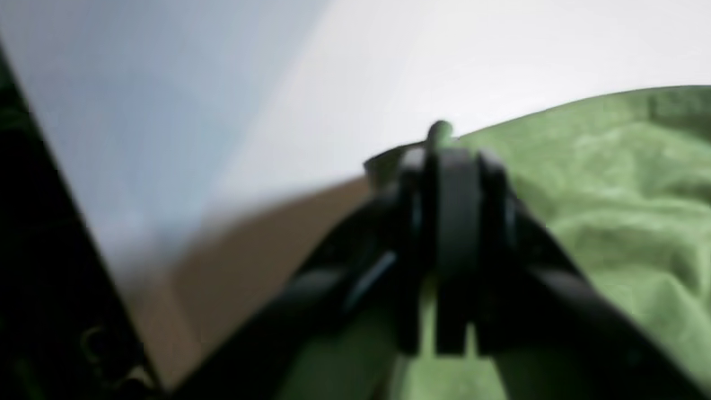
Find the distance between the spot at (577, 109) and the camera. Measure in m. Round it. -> 0.23
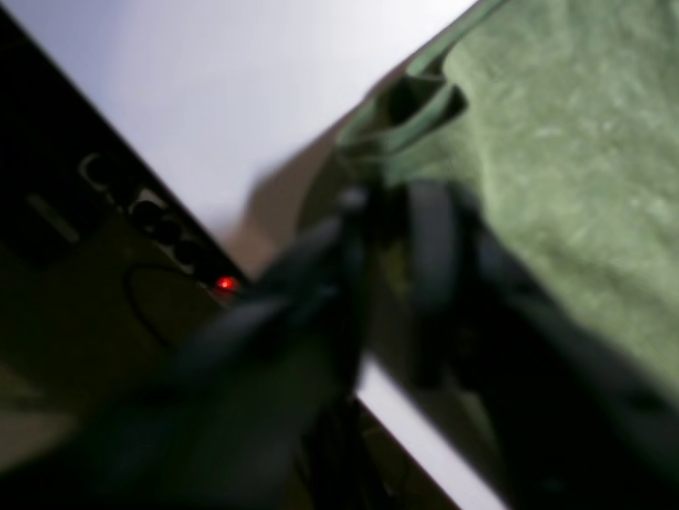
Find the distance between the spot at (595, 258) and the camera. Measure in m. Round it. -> 0.16
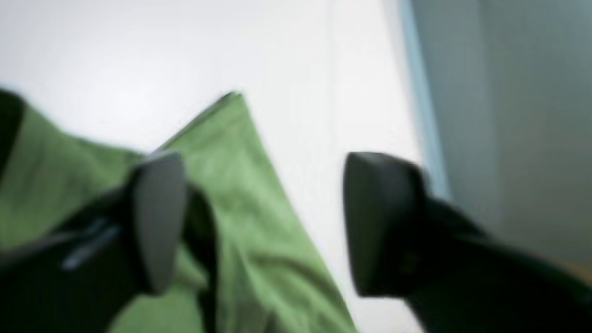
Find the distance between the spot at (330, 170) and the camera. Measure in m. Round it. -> 0.39
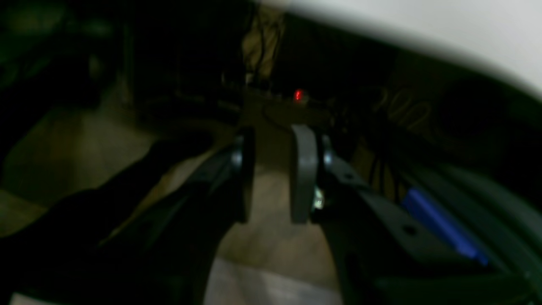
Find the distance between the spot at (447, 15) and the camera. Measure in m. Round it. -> 0.13
